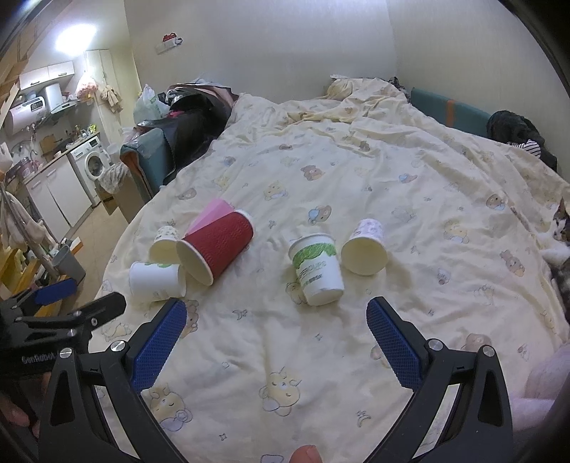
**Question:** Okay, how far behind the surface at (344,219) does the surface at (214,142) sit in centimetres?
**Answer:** 39.7

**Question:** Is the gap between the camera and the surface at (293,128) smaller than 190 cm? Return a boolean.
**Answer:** True

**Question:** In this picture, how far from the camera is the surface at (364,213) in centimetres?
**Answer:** 40.6

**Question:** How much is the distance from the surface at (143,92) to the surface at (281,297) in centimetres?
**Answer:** 136.7

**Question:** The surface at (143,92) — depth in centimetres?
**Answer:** 90.8

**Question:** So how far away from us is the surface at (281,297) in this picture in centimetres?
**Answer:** 31.0

